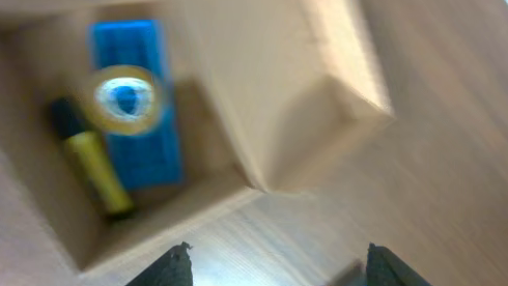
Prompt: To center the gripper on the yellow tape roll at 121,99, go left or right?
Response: Left.

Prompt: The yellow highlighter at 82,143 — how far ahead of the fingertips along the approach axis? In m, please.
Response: Approx. 0.185 metres.

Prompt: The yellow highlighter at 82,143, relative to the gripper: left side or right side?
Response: Left.

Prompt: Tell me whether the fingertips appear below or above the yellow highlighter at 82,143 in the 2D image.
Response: Below.

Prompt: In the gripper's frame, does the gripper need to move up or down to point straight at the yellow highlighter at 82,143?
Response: Down.

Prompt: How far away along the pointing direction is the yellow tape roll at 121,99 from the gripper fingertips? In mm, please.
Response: Approx. 188 millimetres.

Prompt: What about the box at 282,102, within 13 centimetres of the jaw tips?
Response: Nope.

